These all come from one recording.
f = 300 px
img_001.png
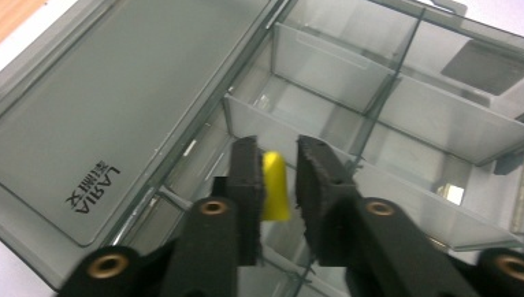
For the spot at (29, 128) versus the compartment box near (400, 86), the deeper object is the spot at (29, 128).
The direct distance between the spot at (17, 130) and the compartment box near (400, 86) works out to 8.5 inches.
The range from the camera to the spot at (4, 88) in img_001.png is 7.1 inches.
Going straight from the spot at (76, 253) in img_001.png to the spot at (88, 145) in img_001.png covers 2.4 inches.
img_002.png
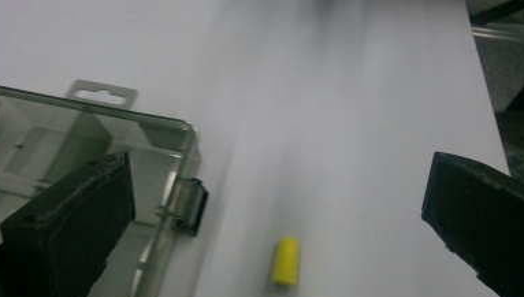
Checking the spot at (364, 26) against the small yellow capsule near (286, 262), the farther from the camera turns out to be the spot at (364, 26).
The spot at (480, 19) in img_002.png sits 48.1 inches from the camera.
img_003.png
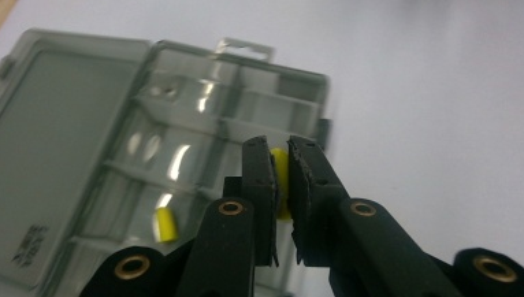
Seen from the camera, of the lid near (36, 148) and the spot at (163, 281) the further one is the lid near (36, 148).
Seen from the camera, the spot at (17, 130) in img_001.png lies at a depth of 6.7 inches.
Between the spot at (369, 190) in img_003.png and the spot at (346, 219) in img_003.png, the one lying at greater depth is the spot at (369, 190) in img_003.png.
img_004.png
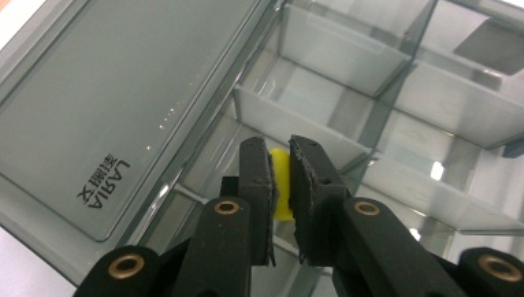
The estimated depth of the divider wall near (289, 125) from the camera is 5.5 inches.
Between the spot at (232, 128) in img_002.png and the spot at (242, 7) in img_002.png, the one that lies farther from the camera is the spot at (242, 7) in img_002.png.
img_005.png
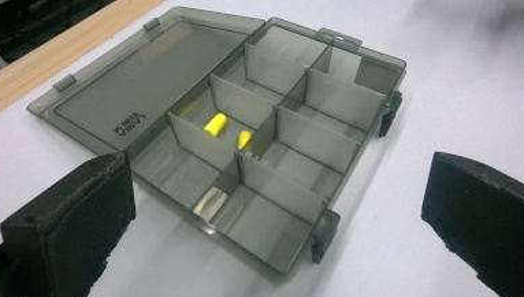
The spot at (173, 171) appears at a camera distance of 9.2 inches.
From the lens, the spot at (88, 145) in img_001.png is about 6.6 inches away.
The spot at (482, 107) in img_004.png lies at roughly 5.5 inches from the camera.
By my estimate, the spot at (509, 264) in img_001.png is 2.3 inches from the camera.
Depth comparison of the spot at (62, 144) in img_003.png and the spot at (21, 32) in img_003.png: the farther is the spot at (21, 32) in img_003.png.
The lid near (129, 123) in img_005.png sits 9.4 inches from the camera.
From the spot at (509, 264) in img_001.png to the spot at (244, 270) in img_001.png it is 4.3 inches.
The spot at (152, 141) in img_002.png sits 7.3 inches from the camera.
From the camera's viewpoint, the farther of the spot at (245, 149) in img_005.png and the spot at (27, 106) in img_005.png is the spot at (27, 106) in img_005.png.
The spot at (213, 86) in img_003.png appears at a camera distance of 9.9 inches.
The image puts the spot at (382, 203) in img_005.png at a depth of 8.7 inches.
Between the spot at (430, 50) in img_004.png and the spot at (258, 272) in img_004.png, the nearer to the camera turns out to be the spot at (258, 272) in img_004.png.
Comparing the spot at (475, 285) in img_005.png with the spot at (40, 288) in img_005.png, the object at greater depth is the spot at (475, 285) in img_005.png.
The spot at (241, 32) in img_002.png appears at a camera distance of 10.0 inches.
